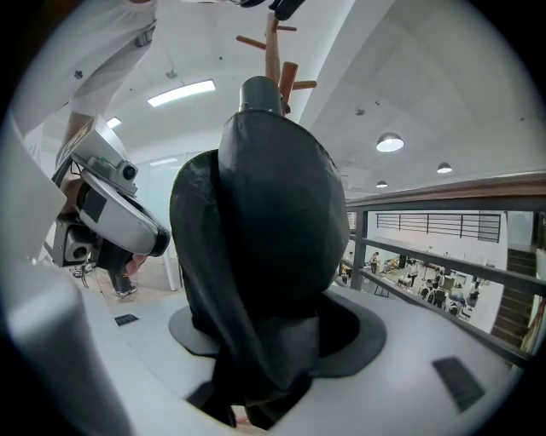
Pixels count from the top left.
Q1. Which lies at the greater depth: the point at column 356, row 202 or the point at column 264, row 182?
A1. The point at column 356, row 202 sits farther back.

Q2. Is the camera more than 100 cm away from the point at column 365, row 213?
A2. No.

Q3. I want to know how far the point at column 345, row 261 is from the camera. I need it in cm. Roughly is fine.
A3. That's 80 cm.

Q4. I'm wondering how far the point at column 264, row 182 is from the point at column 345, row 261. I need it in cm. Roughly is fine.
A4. It comes to 93 cm.

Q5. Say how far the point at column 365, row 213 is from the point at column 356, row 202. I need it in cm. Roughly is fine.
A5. The distance is about 10 cm.

